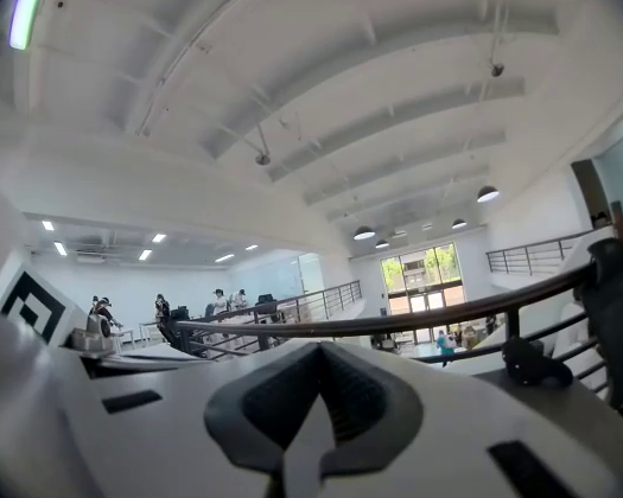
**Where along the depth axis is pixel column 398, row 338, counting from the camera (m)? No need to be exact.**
Approx. 6.20 metres.

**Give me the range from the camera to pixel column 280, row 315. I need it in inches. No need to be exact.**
Approx. 159 inches.

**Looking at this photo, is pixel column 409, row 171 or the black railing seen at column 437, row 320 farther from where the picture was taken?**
Pixel column 409, row 171.

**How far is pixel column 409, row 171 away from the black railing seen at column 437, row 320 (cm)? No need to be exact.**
Approx. 461 centimetres.

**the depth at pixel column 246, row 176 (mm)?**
Approx. 3301 millimetres.

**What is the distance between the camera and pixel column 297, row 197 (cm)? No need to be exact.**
Approx. 486 centimetres.

